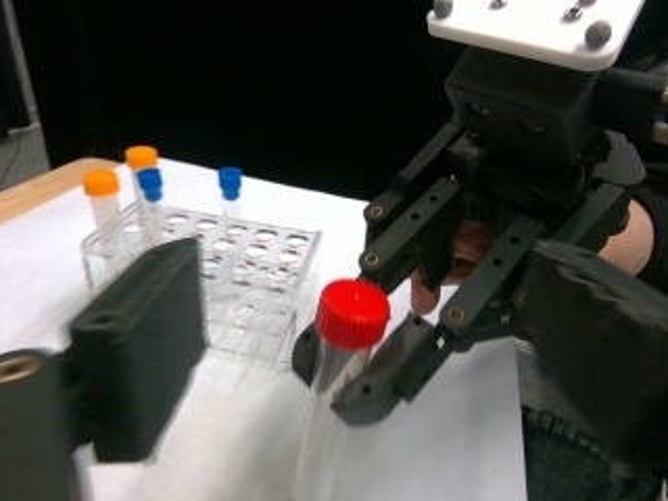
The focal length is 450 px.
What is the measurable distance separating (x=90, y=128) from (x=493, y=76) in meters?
1.440

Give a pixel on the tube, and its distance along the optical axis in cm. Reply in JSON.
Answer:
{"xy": [351, 314], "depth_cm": 12.8}

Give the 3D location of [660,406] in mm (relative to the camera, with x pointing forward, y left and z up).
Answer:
(61, -44, -21)

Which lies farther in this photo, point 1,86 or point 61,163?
point 1,86

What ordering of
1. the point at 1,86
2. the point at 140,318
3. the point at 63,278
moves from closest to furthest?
the point at 140,318
the point at 63,278
the point at 1,86

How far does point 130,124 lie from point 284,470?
48.68 inches

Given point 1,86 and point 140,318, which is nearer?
point 140,318

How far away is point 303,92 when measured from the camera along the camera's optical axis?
3.256 feet

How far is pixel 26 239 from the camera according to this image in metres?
0.424

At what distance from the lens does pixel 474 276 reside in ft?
0.505

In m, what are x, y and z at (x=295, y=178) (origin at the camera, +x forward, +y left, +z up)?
(1.105, 0.095, 0.175)

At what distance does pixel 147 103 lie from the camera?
119.5cm

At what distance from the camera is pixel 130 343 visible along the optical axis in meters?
0.069

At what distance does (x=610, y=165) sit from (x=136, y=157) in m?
0.289

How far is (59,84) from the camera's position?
4.157ft

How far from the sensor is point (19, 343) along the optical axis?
31.4 centimetres

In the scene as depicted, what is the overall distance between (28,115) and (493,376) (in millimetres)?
2715

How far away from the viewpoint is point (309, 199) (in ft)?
1.833
